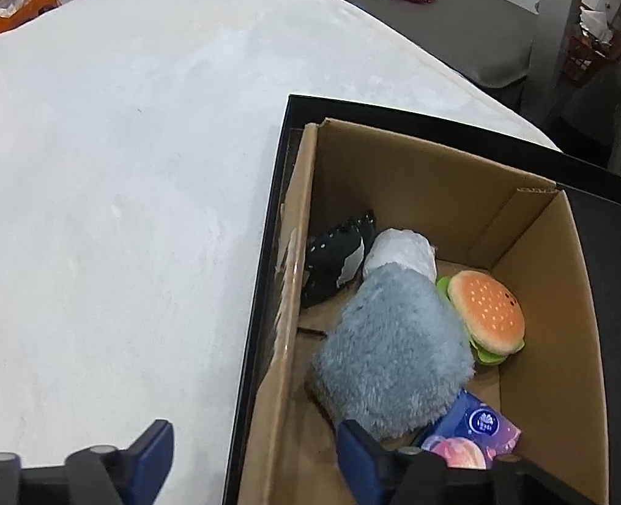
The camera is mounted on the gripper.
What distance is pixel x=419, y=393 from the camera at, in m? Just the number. 0.172
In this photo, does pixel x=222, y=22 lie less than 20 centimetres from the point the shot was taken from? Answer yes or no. no
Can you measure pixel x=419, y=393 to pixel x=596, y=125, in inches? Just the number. 32.4
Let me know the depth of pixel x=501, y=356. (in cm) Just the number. 22.7
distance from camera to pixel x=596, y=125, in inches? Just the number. 28.9
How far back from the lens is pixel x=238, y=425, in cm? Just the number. 20.5
